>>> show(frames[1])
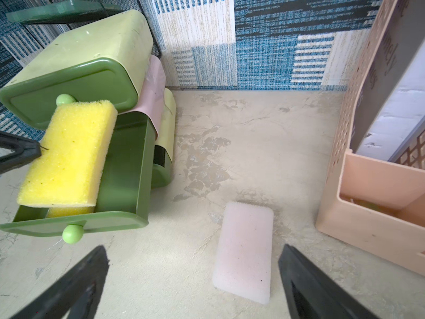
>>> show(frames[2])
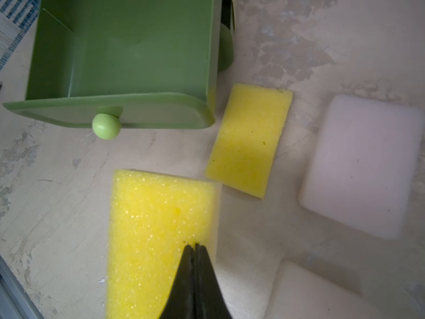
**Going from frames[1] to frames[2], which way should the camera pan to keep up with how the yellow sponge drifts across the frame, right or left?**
right

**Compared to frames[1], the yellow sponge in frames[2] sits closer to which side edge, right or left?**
right

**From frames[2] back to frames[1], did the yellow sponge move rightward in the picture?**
no

